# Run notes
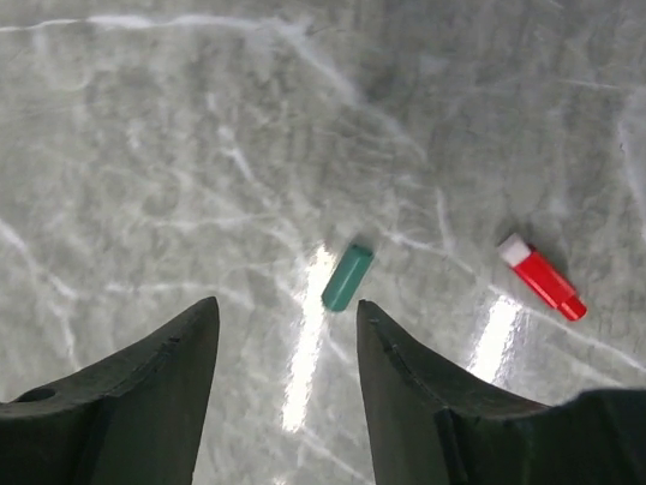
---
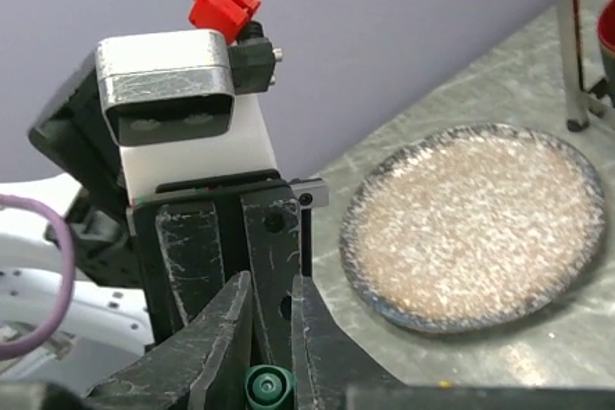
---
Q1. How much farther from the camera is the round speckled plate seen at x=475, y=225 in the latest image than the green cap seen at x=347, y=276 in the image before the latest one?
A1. 14.4 in

